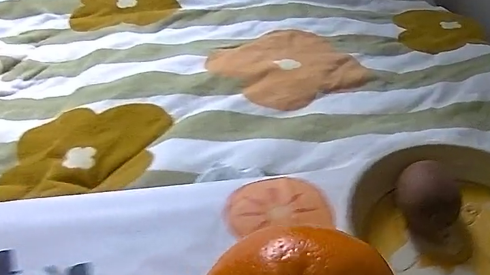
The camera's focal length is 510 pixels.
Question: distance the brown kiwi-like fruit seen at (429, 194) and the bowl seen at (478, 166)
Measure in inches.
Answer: Estimated: 3.3 in.

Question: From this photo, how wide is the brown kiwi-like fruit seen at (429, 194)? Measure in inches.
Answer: Roughly 1.8 in.

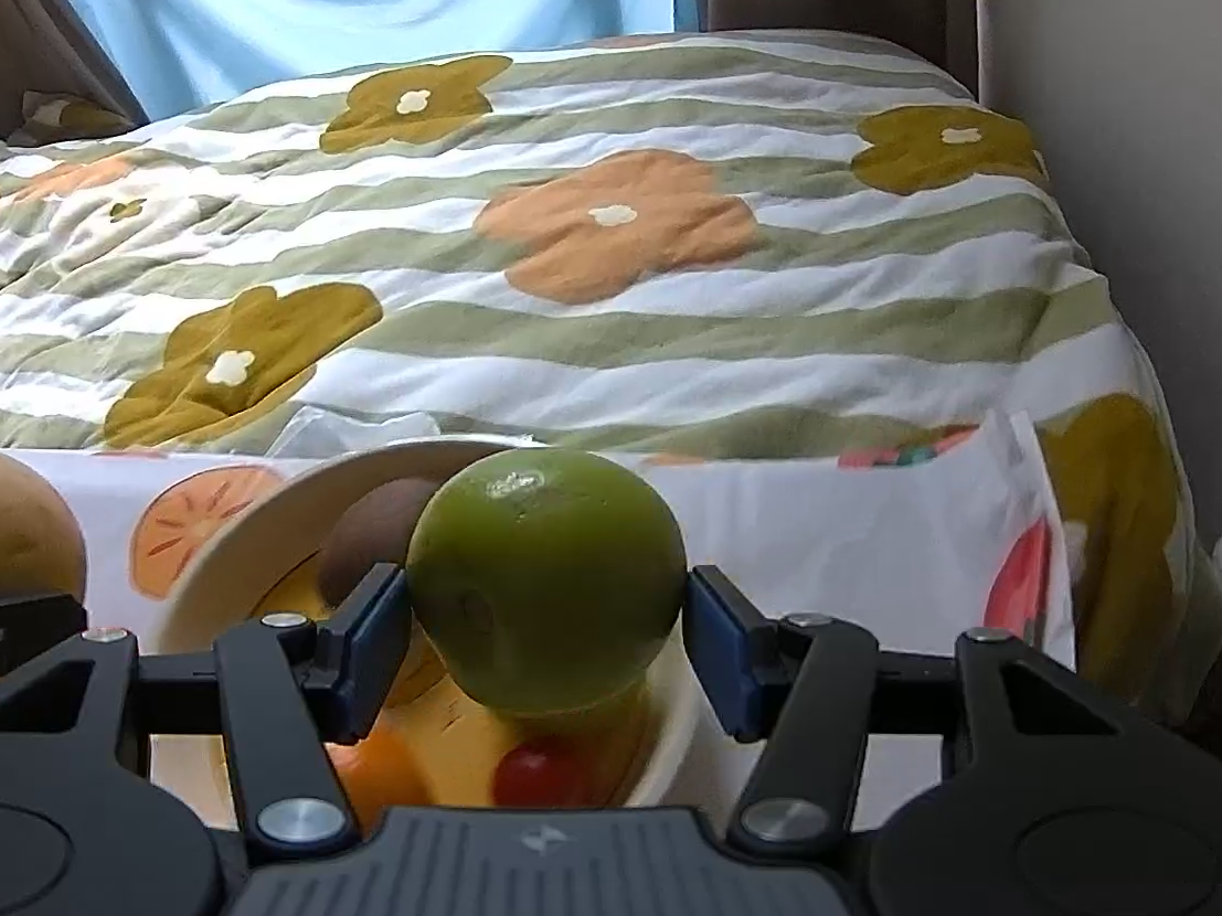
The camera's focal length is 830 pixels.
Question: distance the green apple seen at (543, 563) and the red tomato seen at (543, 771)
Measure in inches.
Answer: Estimated: 5.2 in.

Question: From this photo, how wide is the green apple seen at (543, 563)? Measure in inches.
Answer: Roughly 1.8 in.

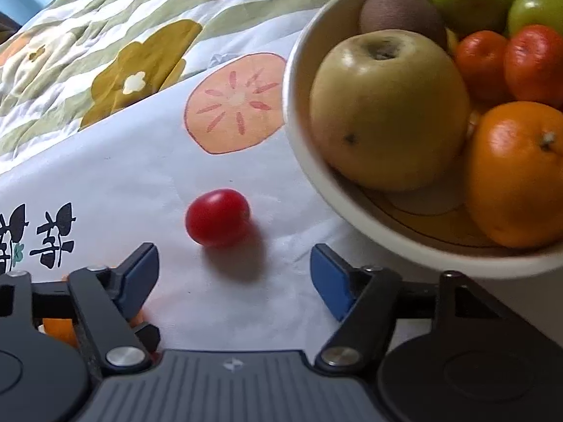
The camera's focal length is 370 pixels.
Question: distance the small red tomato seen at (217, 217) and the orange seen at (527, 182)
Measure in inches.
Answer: Estimated: 5.6 in.

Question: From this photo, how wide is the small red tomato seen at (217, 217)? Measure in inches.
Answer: Roughly 1.4 in.

